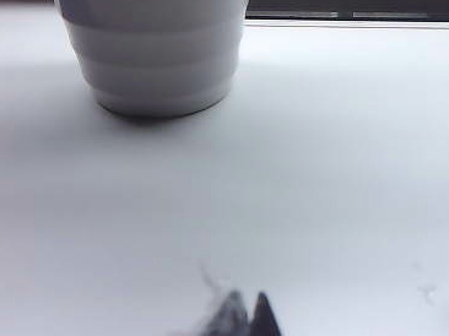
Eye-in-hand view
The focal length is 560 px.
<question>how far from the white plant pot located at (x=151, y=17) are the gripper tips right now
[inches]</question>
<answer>12.1 inches</answer>
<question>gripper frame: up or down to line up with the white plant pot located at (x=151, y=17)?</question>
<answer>down</answer>
